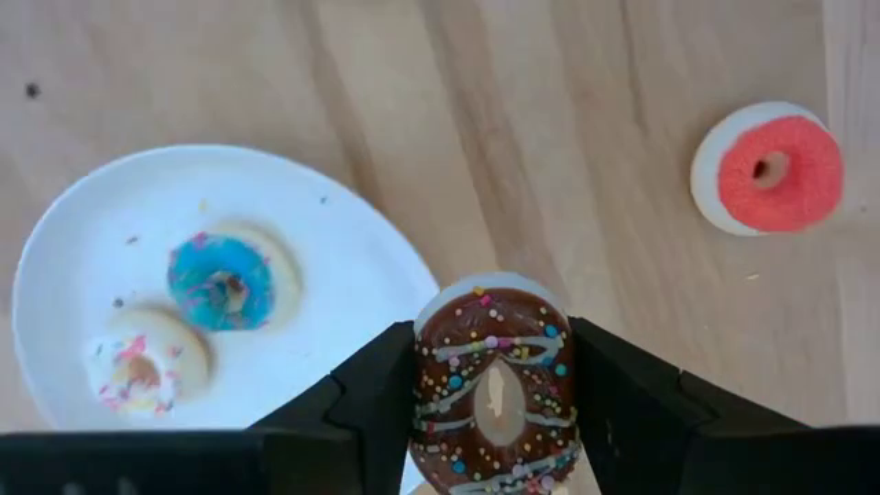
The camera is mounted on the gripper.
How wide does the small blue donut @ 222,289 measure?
Approx. 4.0 centimetres.
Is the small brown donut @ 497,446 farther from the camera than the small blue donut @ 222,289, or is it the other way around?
The small blue donut.
